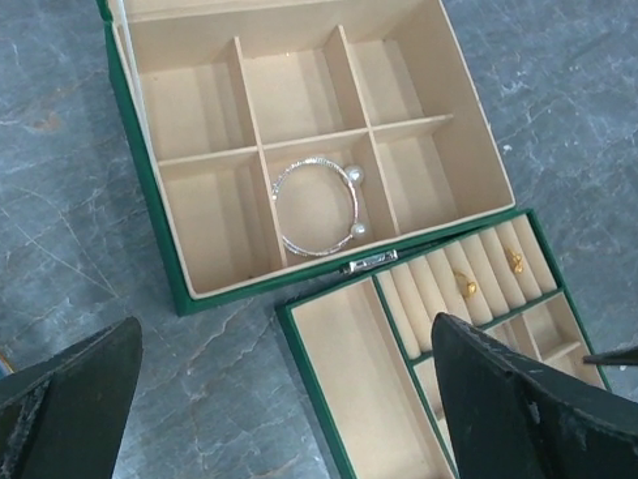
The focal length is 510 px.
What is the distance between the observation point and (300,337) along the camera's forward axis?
325mm

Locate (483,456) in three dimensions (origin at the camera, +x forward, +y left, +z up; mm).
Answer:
(110, -35, -47)

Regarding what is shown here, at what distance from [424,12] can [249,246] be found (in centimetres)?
21.2

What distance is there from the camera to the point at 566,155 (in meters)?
0.460

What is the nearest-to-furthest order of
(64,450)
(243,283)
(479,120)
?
(64,450) < (243,283) < (479,120)

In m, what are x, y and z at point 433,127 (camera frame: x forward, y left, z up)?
(0.391, -0.085, 0.083)

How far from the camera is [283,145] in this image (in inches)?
13.04

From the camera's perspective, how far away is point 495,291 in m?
0.380

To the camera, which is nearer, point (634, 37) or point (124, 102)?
point (124, 102)

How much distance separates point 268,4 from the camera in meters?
0.324

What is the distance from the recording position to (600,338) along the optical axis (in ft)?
1.401

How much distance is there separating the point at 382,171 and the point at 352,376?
14.0 centimetres

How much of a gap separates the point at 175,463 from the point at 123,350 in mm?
206

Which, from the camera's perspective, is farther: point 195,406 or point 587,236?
point 587,236

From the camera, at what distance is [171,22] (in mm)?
304

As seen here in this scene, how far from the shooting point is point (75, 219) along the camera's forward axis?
31.3cm

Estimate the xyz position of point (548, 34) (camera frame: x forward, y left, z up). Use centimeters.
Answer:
(48.6, -21.0, 18.7)

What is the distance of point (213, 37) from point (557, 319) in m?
0.329

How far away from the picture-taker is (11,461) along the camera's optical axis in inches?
2.97

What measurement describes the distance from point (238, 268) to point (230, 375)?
69mm

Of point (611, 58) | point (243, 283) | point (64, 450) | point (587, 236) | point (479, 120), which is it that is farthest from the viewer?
point (611, 58)

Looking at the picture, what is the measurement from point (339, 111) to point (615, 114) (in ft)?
0.917

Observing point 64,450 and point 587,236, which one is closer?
point 64,450
